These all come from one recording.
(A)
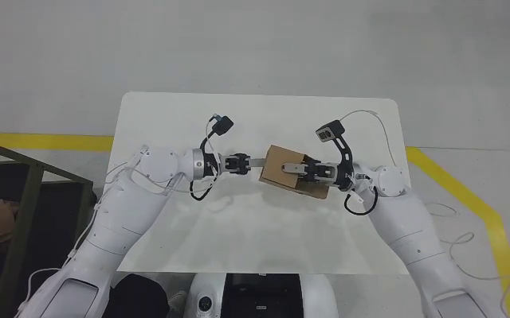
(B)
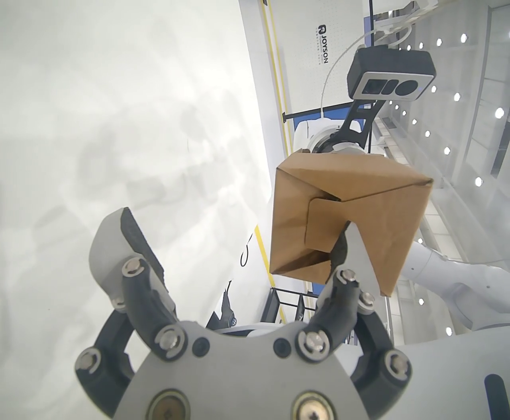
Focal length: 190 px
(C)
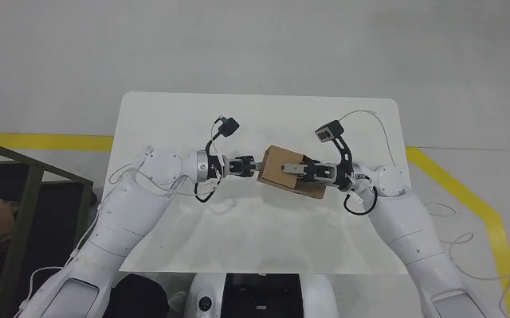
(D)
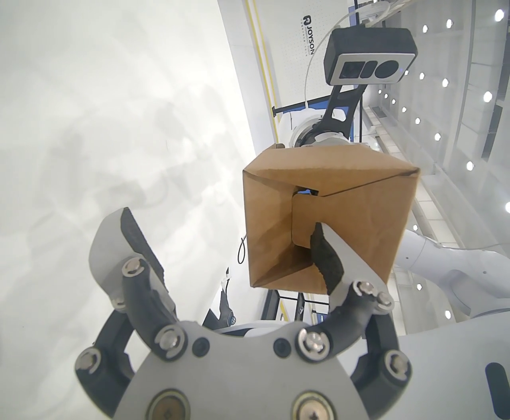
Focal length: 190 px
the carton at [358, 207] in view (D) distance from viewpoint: 115 millimeters
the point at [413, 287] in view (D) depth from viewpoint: 4346 millimeters
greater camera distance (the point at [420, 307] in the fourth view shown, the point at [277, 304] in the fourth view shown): the point at [420, 307] in the fourth view shown
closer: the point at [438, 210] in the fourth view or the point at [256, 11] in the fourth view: the point at [256, 11] in the fourth view
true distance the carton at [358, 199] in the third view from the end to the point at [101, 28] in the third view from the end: 286 millimeters
